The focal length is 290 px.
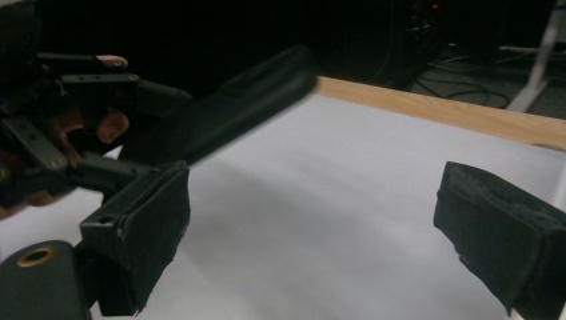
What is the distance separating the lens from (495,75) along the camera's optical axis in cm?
158.6

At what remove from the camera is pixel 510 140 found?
0.33 meters

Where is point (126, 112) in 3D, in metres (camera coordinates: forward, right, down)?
(0.227, -0.123, -0.037)

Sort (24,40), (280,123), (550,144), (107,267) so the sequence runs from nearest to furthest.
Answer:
(107,267)
(24,40)
(550,144)
(280,123)

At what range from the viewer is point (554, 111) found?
50.18 inches

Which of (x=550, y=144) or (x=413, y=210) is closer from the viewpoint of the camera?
(x=413, y=210)

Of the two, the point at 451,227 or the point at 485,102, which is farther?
the point at 485,102

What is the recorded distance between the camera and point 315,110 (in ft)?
1.58

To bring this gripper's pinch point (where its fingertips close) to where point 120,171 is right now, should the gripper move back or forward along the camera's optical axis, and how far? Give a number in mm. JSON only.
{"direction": "forward", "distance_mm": 42}

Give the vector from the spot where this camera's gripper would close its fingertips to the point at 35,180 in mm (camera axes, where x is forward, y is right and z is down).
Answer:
(32, -133, 4)

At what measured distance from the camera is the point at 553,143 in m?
0.34

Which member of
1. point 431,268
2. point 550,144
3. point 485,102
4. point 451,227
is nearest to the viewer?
point 451,227

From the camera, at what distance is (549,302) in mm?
63

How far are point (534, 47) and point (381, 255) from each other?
79.13 inches

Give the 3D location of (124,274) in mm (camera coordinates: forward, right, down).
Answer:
(63, -34, 25)

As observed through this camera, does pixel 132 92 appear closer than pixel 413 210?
Yes

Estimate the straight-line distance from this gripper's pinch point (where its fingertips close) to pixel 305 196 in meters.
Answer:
0.23

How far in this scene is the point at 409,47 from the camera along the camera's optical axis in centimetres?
159.9

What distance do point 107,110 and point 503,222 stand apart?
24.3cm

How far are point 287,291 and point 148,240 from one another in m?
0.21

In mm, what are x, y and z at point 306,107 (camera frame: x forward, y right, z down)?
(498, 41, -89)

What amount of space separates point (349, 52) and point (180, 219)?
1.60 metres

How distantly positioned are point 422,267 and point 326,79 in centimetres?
44.9

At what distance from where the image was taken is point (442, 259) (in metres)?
0.24

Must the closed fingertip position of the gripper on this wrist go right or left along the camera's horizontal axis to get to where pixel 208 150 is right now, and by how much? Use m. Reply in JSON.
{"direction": "left", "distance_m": 0.049}

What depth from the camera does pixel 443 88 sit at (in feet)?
5.28

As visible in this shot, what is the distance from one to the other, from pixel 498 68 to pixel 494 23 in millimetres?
371
